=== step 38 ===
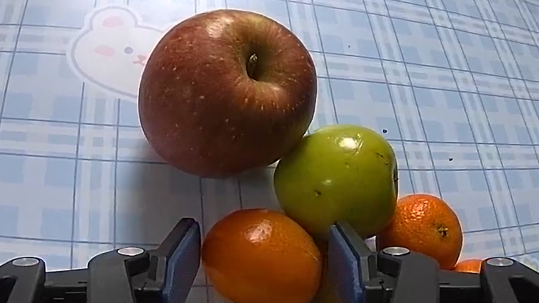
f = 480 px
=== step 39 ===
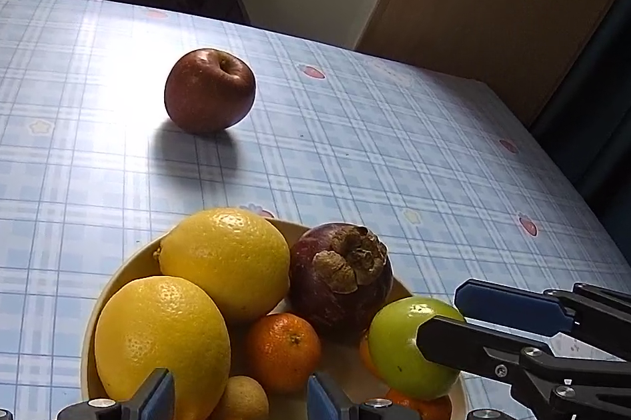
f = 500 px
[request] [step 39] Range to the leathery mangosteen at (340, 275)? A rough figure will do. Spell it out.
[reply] twenty-three centimetres
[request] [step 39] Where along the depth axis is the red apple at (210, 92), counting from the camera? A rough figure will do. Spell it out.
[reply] thirty-two centimetres
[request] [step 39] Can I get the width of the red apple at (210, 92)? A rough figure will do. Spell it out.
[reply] six centimetres
